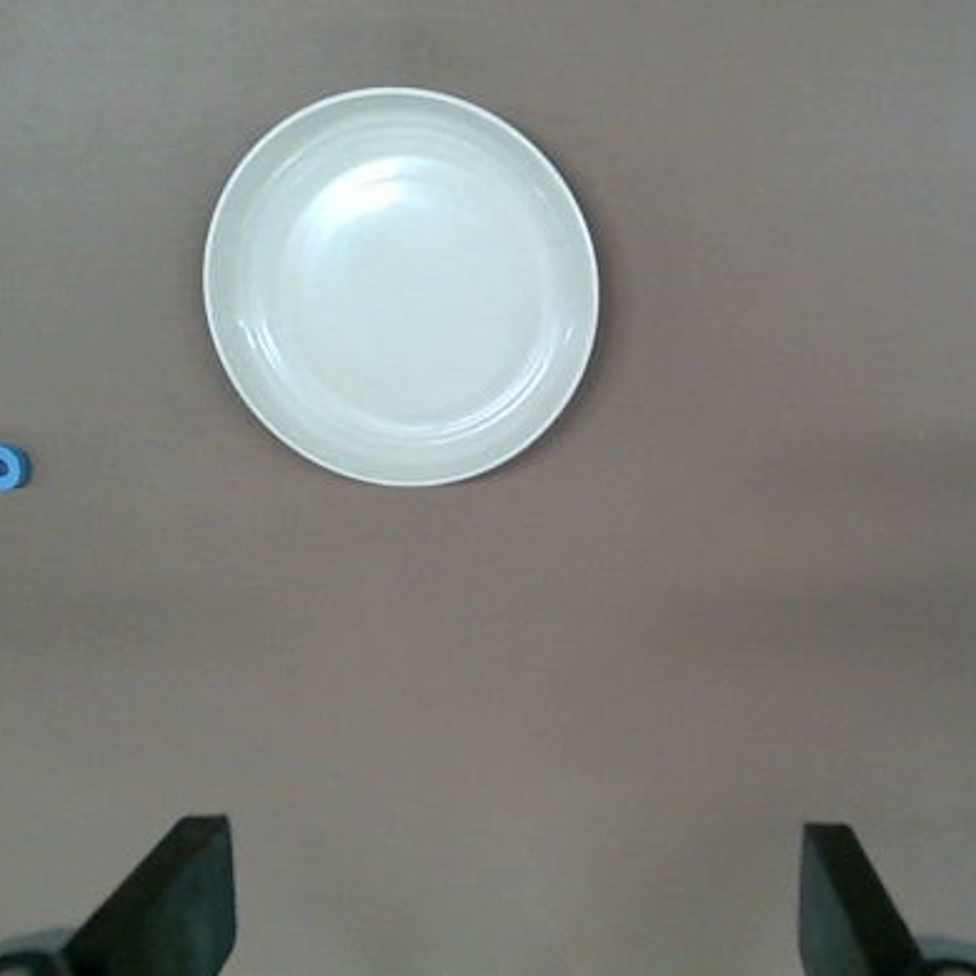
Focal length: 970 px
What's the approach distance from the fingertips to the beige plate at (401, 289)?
The axial distance from the jaws to the beige plate at (401, 289) is 36.2 centimetres.
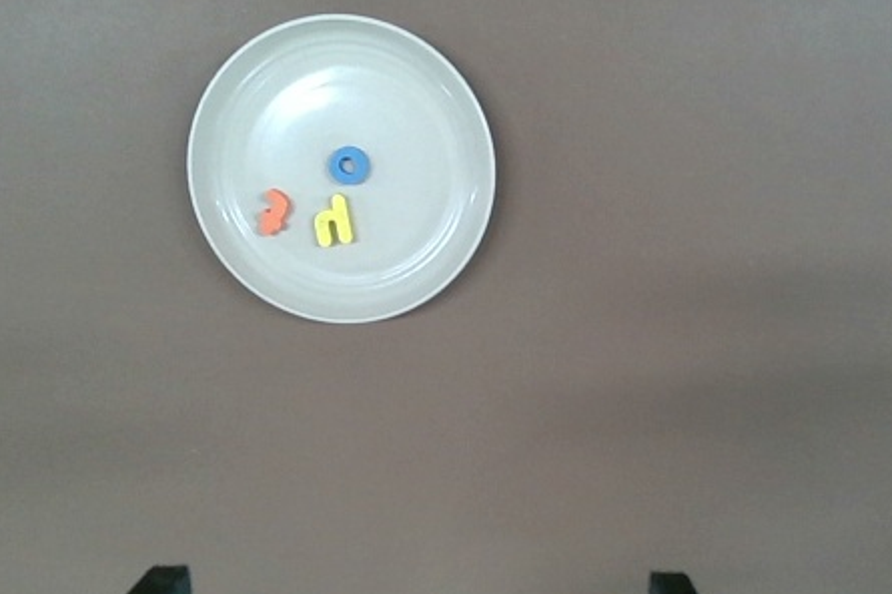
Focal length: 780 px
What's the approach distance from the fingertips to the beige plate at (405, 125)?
The axial distance from the jaws to the beige plate at (405, 125) is 37.1 centimetres.
